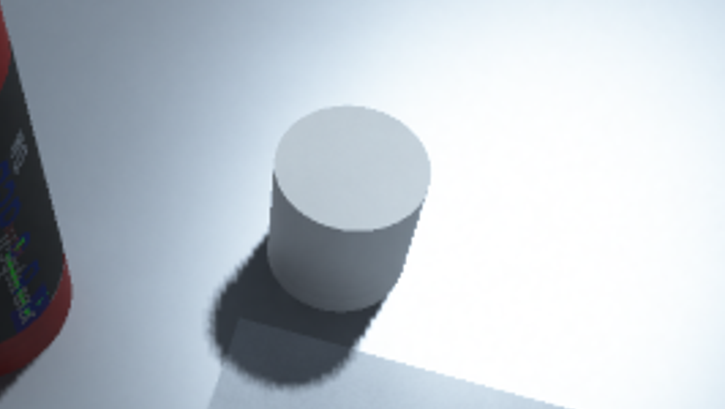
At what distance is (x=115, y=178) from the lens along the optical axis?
0.248 metres

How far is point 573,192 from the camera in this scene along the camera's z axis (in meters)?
0.263

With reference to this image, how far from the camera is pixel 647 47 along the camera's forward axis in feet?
0.971

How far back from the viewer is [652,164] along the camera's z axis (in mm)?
271

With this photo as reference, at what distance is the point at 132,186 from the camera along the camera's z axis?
0.247 metres

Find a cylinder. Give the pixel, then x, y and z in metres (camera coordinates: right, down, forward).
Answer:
[344, 205], at (-0.004, 0.000, 0.208)
